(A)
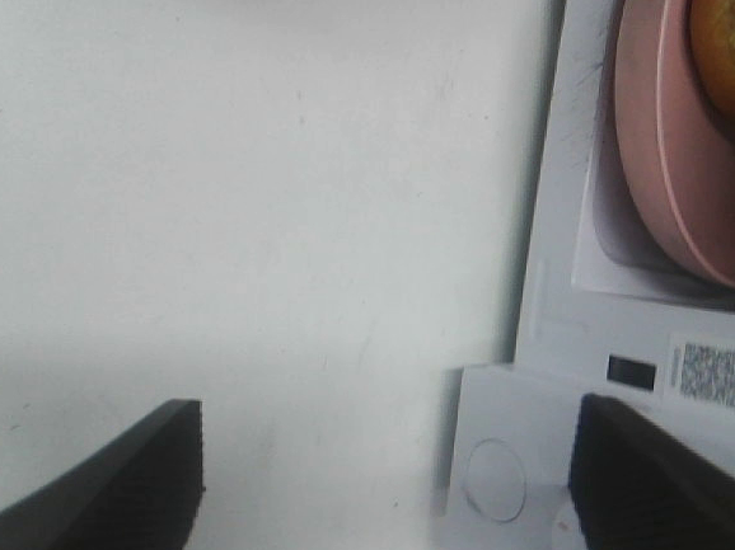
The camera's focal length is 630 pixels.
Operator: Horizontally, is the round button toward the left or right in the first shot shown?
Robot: right
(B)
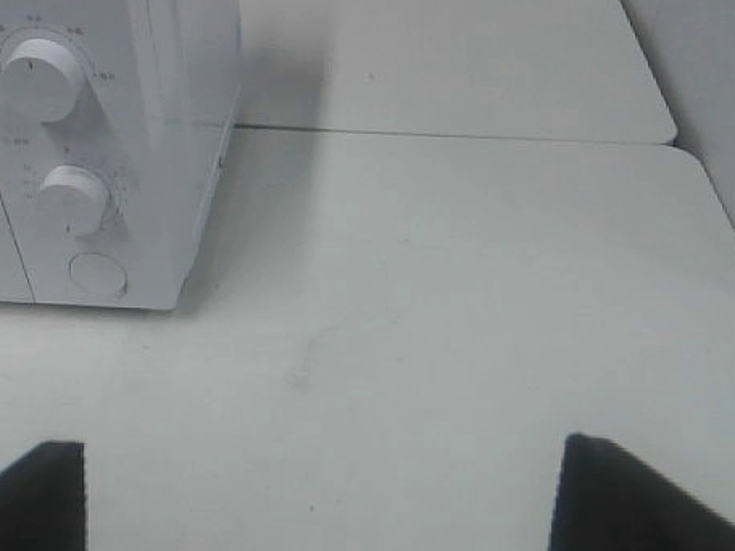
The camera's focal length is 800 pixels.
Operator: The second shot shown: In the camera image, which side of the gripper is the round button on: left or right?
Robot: left
